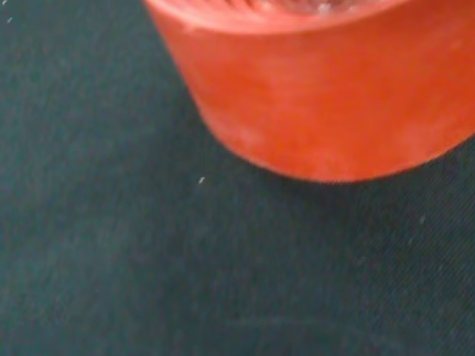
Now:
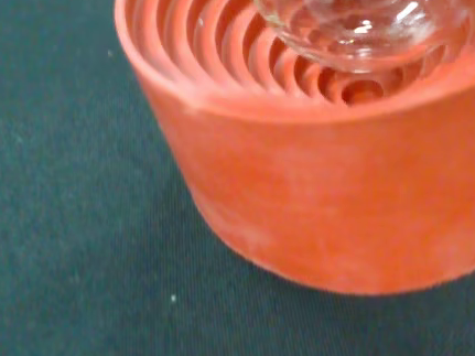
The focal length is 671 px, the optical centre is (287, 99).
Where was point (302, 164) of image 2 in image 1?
[280, 70]
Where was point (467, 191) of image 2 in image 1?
[420, 89]
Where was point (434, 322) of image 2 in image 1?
[399, 201]
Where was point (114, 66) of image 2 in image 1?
[128, 4]
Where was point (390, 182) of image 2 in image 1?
[354, 83]
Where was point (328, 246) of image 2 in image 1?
[309, 141]
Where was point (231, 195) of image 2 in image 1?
[228, 102]
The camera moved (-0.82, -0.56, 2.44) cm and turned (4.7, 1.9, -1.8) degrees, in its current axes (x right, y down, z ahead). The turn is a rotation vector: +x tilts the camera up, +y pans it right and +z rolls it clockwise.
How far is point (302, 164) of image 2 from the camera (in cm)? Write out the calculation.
Match in image 1: (280, 70)
Lens distortion: small
Corrected for the turn = (280, 70) rotated by (-4.7, -1.9, 1.8) degrees = (258, 125)
Shift in x = 258 - 302 = -44 px
Pixels from centre = 258 - 287 = -29 px
Depth = (focal length * move right - pixels from centre * move ahead) / shift = (671 * (-0.82) - (-29) * 2.44) / (-44) = (-550.22 - (-70.76)) / (-44) = -479.46 / (-44) = 10.9 cm
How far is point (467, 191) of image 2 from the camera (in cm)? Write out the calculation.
Match in image 1: (420, 89)
Lens distortion: small
Corrected for the turn = (420, 89) rotated by (-4.7, -1.9, 1.8) degrees = (397, 148)
Shift in x = 397 - 467 = -70 px
Pixels from centre = 397 - 287 = 110 px
Depth = (focal length * move right - pixels from centre * move ahead) / shift = (671 * (-0.82) - 110 * 2.44) / (-70) = (-550.22 - 268.4) / (-70) = -818.62 / (-70) = 11.7 cm
